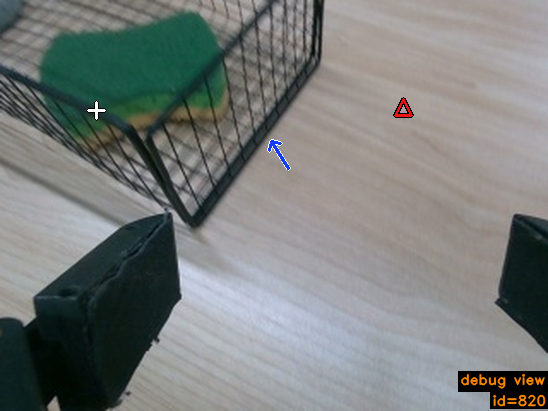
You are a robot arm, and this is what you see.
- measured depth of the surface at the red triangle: 9.1 inches
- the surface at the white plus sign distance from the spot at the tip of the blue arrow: 4.2 inches
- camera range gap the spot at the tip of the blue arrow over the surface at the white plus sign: 3.5 inches
